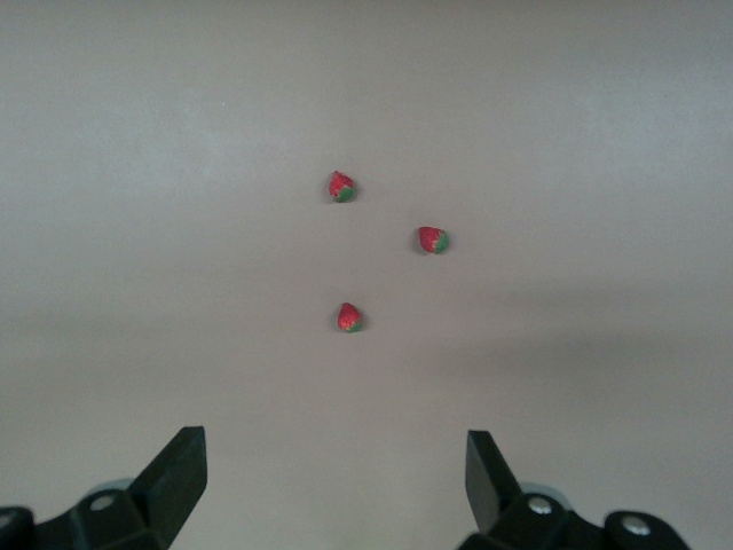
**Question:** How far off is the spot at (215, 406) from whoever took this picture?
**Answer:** ~610 mm

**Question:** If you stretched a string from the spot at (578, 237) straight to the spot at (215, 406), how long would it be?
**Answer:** ~533 mm

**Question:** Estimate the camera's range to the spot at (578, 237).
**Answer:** ~561 mm

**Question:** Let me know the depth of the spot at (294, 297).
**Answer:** ~582 mm

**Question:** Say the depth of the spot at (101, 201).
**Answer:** ~565 mm

